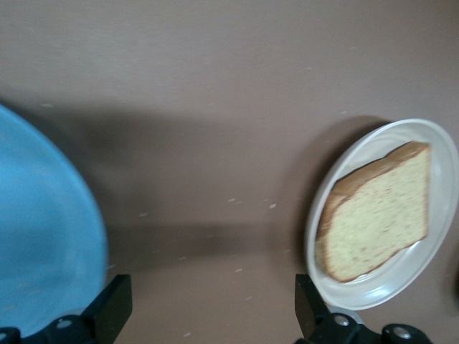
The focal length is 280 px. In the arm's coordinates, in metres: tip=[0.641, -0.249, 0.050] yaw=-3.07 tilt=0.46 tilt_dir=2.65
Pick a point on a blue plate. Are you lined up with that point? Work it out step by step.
Blue plate: at (53, 239)
Where the gripper would land: (190, 235)
Gap right in the image ~ -0.085 m
Gap up in the image ~ 0.024 m
Image right, in the arm's axes = (cos(yaw), sin(yaw)) = (cos(-3.07), sin(-3.07)) = (-0.997, -0.072)
Image up, in the arm's axes = (-sin(yaw), cos(yaw)) = (0.072, -0.997)
Move = gap right * image right + gap up * image up = -0.085 * (-0.997, -0.072) + 0.024 * (0.072, -0.997) = (0.086, -0.018) m
Target = tip + move = (0.641, -0.249) + (0.086, -0.018) = (0.727, -0.267) m
Length of the move = sqrt(0.086**2 + (-0.018)**2) = 0.088 m
Lined up (within 0.02 m)? 0.088 >= 0.02, so no
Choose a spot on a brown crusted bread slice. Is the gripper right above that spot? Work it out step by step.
Brown crusted bread slice: at (375, 213)
Where the gripper would land: (190, 235)
Gap right in the image ~ 0.171 m
Gap up in the image ~ -0.007 m, ignoring height (the point only appears above the landing spot because of the viewpoint)
Image right, in the arm's axes = (cos(yaw), sin(yaw)) = (cos(-3.07), sin(-3.07)) = (-0.997, -0.072)
Image up, in the arm's axes = (-sin(yaw), cos(yaw)) = (0.072, -0.997)
Move = gap right * image right + gap up * image up = 0.171 * (-0.997, -0.072) + (-0.007) * (0.072, -0.997) = (-0.171, -0.005) m
Target = tip + move = (0.641, -0.249) + (-0.171, -0.005) = (0.470, -0.254) m
Length of the move = sqrt((-0.171)**2 + (-0.005)**2) = 0.171 m
Lined up (within 0.02 m)? 0.171 >= 0.02, so no
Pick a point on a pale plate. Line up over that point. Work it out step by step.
Pale plate: at (371, 289)
Where the gripper would land: (190, 235)
Gap right in the image ~ 0.191 m
Gap up in the image ~ -0.106 m
Image right, in the arm's axes = (cos(yaw), sin(yaw)) = (cos(-3.07), sin(-3.07)) = (-0.997, -0.072)
Image up, in the arm's axes = (-sin(yaw), cos(yaw)) = (0.072, -0.997)
Move = gap right * image right + gap up * image up = 0.191 * (-0.997, -0.072) + (-0.106) * (0.072, -0.997) = (-0.198, 0.092) m
Target = tip + move = (0.641, -0.249) + (-0.198, 0.092) = (0.443, -0.157) m
Length of the move = sqrt((-0.198)**2 + 0.092**2) = 0.218 m
Lined up before moving (within 0.02 m)? 0.218 >= 0.02, so no
